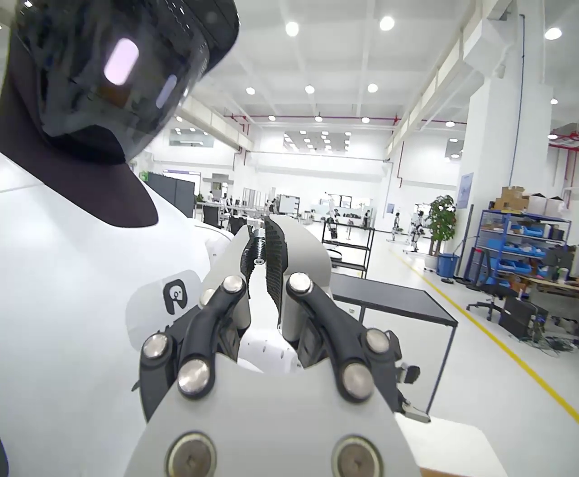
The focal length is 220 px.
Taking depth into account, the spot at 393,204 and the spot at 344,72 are 4.20 m apart.
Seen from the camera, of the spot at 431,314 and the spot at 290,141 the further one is the spot at 290,141.
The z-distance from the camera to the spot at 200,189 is 6.90 m.
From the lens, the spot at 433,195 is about 6.71 m away.
